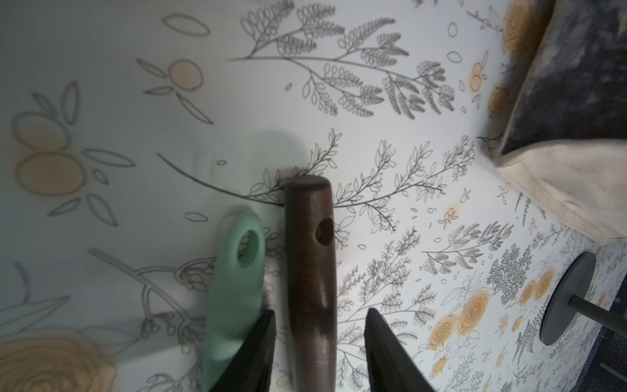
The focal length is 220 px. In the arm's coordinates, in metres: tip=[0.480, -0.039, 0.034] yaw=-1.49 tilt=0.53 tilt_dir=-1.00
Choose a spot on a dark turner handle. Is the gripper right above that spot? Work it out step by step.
Dark turner handle: pixel (311, 253)
Going straight down, the gripper lands at: (317, 319)
Gap right in the image ≈ -0.006 m
Gap up in the image ≈ 0.034 m
Image right, in the arm's axes = (cos(yaw), sin(yaw)) = (cos(-1.49), sin(-1.49)) = (0.081, -0.997)
Image up, in the arm's axes = (-sin(yaw), cos(yaw)) = (0.997, 0.081)
Move = gap right · image right + gap up · image up = -0.006 · (0.081, -0.997) + 0.034 · (0.997, 0.081) = (0.033, 0.009) m
Goal = tip + move = (0.480, -0.039) + (0.033, 0.009) = (0.513, -0.030) m
Length of the move = √(0.033² + 0.009²) = 0.034 m
Lined up (within 0.02 m)? 0.034 ≥ 0.02, so no
